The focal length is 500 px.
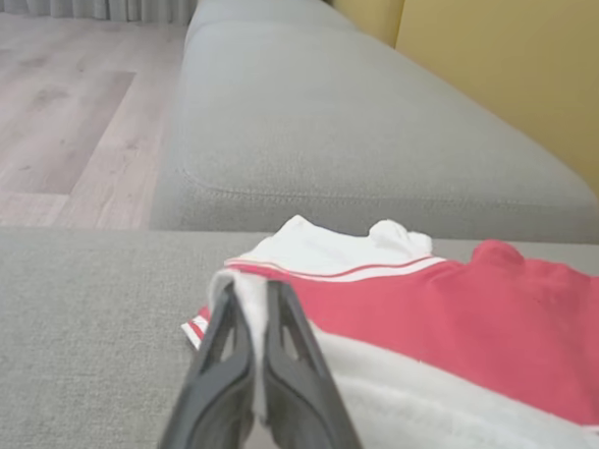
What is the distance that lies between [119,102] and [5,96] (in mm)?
404

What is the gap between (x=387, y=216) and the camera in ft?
1.868

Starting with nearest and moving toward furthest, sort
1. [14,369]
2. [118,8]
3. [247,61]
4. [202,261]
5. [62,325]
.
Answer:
[14,369] → [62,325] → [202,261] → [247,61] → [118,8]

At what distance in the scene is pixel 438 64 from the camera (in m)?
1.245

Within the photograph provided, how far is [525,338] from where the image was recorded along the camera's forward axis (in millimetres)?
264

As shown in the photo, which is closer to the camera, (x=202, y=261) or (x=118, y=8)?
(x=202, y=261)

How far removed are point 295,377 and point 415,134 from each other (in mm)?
624

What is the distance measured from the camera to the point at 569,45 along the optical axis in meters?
0.800

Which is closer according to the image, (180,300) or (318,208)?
(180,300)

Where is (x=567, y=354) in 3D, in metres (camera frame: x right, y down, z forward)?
(0.138, 0.068, 0.263)

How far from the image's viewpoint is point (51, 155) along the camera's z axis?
4.408 ft

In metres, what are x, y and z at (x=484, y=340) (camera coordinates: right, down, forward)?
(0.095, 0.061, 0.263)

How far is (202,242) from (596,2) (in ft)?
2.331

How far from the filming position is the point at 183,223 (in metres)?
0.550

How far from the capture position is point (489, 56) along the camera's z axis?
3.367ft

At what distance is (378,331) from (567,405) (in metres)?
0.094

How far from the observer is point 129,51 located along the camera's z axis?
2.561 meters

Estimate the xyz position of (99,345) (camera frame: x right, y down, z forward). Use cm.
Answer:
(-10.8, 6.5, 25.7)

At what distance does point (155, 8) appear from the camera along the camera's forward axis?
10.978 feet

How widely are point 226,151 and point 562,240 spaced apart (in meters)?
0.416

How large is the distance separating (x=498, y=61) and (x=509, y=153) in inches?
15.39

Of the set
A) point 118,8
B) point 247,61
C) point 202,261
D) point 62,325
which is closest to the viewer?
point 62,325

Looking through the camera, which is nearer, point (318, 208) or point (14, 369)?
point (14, 369)
